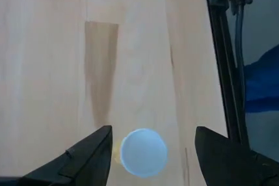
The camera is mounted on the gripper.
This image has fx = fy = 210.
- three-part end effector move to the small yellow bottle located at [140, 152]: 1 centimeter left, 1 centimeter down, 0 centimeters back.
